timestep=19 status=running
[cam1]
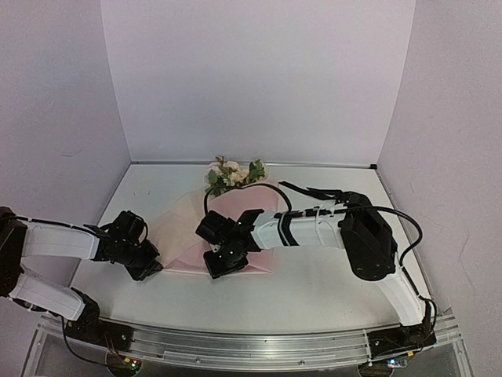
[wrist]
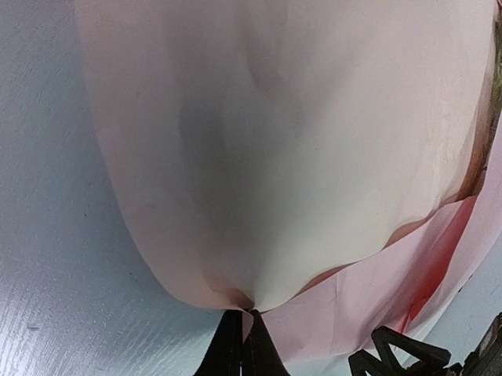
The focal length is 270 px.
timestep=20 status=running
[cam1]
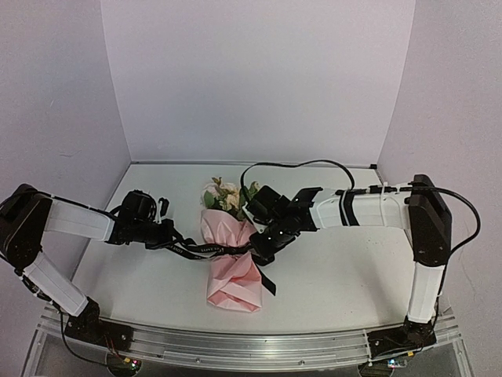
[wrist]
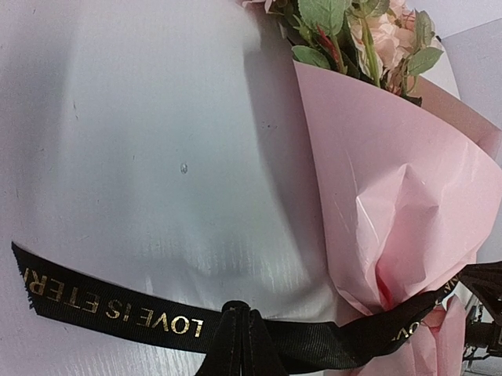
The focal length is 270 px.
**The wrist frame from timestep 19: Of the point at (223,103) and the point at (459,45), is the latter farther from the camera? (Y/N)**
Y.

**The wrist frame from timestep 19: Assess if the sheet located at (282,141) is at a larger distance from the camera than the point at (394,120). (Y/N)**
N.

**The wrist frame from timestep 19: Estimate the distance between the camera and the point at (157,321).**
7.9 cm.

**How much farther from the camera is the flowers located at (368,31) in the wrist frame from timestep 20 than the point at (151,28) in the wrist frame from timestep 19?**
11.4 cm.

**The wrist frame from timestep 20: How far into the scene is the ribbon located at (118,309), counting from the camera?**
10.5 cm.

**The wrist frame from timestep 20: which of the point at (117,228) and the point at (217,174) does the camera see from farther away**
The point at (217,174).

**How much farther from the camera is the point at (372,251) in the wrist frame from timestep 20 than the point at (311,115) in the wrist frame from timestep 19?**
5.2 cm.

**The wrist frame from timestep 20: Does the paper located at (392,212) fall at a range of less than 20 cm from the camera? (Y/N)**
Y.

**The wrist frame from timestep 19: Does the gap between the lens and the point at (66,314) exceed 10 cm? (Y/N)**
N.

